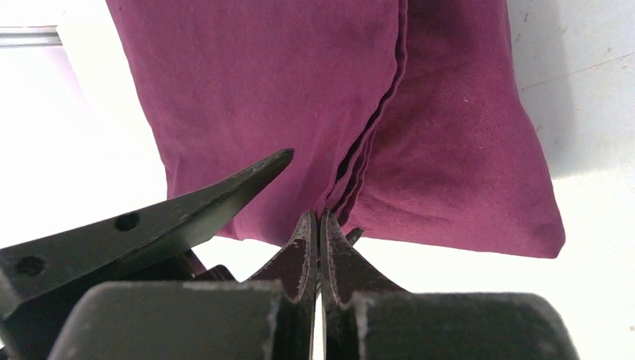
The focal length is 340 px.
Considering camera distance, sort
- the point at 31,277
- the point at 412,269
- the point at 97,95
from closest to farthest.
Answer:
the point at 31,277 < the point at 412,269 < the point at 97,95

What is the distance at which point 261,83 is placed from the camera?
0.264 metres

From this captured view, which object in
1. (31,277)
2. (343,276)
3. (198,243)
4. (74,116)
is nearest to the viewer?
(343,276)

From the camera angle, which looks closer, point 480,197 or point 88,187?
point 480,197

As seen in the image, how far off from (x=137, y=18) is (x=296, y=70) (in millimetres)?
186

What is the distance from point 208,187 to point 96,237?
4.6cm

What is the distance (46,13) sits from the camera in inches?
22.93

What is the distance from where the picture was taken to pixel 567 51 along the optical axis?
187 mm

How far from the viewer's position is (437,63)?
0.568ft

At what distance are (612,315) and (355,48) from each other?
245 mm

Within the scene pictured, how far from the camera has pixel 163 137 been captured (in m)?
0.364

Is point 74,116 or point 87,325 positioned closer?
point 87,325

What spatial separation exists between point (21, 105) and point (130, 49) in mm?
492

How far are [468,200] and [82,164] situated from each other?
0.789 metres

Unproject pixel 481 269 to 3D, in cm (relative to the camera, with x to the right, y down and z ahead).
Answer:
(13.4, 7.3, 26.9)

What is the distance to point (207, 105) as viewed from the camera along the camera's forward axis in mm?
316

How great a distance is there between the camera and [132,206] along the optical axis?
73.8cm

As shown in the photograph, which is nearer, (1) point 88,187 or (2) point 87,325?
(2) point 87,325

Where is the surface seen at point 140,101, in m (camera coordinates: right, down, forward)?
(-0.189, -0.084, 0.359)

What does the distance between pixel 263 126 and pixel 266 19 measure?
0.084 metres

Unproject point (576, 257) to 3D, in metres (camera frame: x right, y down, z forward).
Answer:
(0.176, 0.052, 0.221)

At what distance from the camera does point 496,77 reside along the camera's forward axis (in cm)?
15.4

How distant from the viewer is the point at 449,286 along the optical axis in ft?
0.962
